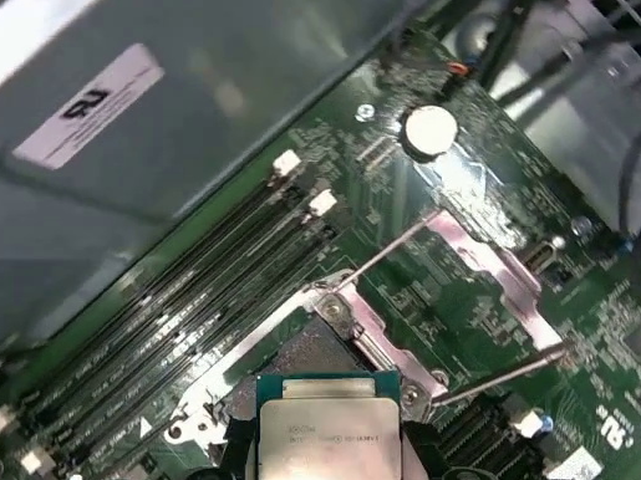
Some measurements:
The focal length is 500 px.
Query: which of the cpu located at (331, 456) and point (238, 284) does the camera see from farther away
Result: point (238, 284)
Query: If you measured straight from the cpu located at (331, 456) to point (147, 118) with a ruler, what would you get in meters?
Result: 0.109
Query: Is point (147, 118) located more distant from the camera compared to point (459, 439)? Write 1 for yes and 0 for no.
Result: 0
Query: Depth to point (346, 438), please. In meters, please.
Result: 0.149
